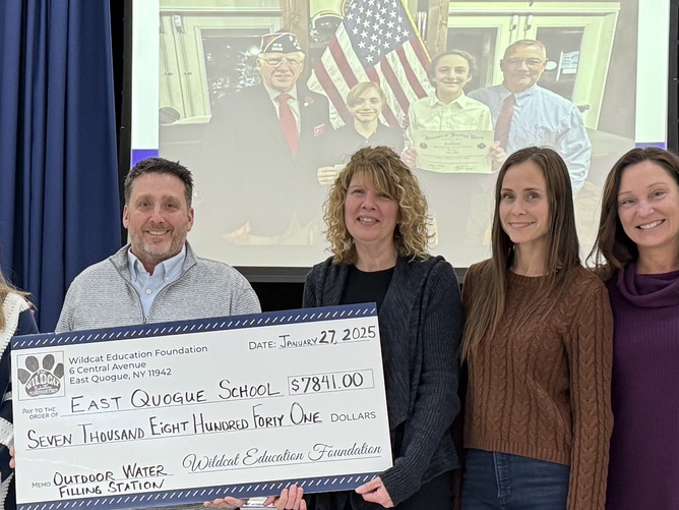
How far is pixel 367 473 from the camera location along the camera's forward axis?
2.16 meters

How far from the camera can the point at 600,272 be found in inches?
89.1

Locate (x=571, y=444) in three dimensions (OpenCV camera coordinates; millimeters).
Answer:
(429, 354, 2141)

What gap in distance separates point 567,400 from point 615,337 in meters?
0.15

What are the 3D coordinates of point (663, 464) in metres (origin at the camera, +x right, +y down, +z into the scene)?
(0.59, 0.39, 2.13)

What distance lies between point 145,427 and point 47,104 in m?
3.39

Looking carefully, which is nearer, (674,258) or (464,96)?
(674,258)

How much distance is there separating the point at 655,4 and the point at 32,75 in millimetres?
2823

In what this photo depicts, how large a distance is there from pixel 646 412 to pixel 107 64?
372 centimetres

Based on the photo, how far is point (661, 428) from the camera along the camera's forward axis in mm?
2144

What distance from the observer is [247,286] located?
96.1 inches

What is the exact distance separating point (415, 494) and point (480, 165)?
10.3ft

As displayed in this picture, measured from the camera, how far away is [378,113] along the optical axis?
5194 mm

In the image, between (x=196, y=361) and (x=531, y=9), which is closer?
(x=196, y=361)

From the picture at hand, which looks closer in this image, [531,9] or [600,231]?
[600,231]

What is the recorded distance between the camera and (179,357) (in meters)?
2.25

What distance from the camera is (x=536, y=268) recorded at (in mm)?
2253

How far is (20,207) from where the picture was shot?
531 centimetres

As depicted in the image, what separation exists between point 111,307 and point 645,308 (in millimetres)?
1063

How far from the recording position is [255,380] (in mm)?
2247

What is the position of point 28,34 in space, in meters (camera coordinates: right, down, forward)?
(-1.46, -1.04, 5.27)
